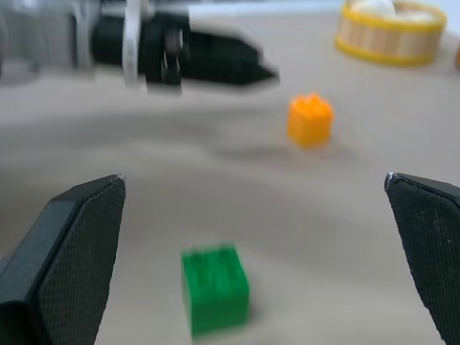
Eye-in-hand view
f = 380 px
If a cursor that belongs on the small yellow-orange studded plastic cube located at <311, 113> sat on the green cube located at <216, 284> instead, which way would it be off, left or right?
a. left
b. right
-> a
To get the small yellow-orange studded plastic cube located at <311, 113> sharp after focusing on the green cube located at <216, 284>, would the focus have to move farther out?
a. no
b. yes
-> b
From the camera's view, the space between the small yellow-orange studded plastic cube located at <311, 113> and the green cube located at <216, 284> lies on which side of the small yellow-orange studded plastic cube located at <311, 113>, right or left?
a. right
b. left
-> b
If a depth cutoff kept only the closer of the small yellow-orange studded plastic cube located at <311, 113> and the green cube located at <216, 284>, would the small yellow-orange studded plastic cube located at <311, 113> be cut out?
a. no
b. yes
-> b
